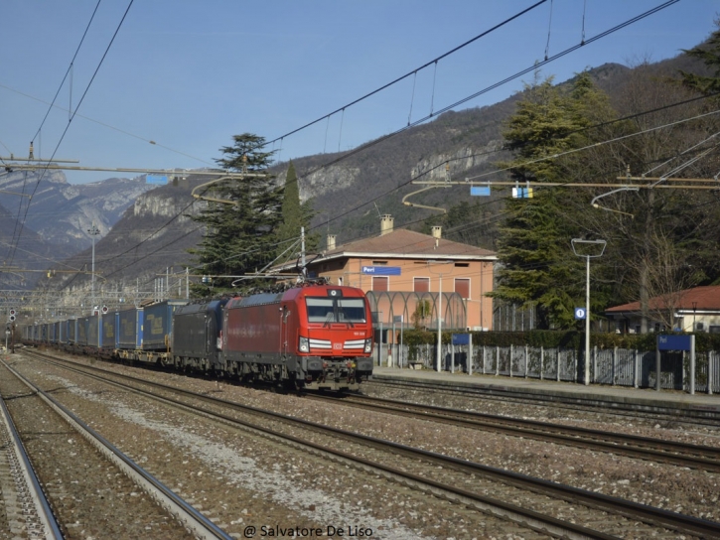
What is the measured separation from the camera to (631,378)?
32029mm

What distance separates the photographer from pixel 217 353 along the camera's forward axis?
3497cm

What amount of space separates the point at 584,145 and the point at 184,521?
149 ft

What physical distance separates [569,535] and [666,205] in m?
37.7

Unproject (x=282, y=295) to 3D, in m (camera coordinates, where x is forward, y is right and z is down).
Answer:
(27.56, -2.46, 0.80)

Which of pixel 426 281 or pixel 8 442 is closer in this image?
pixel 8 442

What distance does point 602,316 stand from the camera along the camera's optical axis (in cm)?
5193

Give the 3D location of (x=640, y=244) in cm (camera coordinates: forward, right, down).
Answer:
(4255, 1364, -123)

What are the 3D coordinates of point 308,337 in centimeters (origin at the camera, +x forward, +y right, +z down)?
(2529, -151, 198)

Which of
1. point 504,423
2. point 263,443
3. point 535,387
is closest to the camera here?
point 263,443

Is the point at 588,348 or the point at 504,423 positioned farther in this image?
the point at 588,348

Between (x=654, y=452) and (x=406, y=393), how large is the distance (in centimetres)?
1561

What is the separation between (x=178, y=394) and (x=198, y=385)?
4432 mm

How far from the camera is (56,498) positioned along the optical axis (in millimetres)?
11528

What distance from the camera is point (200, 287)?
74.0m

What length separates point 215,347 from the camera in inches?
1393

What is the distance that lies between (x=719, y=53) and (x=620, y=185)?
27559 mm

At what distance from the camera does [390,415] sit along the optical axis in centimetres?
2142

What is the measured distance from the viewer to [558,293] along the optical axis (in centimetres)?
4932

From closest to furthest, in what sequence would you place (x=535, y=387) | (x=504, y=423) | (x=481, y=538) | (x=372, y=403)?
(x=481, y=538), (x=504, y=423), (x=372, y=403), (x=535, y=387)

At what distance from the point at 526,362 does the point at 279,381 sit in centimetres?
1385

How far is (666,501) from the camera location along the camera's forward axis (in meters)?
10.9

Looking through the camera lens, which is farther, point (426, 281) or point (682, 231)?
point (426, 281)
